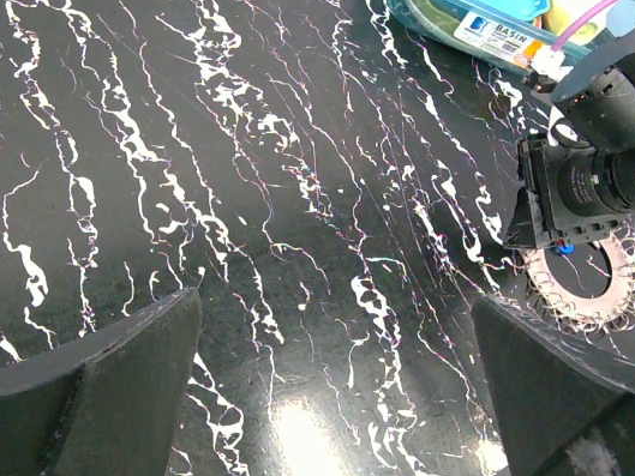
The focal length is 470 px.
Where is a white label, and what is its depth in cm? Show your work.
Position in the image: (479, 32)
Edge pixels: (491, 53), (503, 26)
Size in the image = sqrt((503 - 491)^2 + (53 - 26)^2) = 30 px
True size: about 3.6 cm
Distance from the camera = focal length * true size / size in the image = 470 * 3.6 / 30 = 56.4 cm
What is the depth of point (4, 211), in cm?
37.1
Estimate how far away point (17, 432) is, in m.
0.07
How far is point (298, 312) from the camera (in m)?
0.40
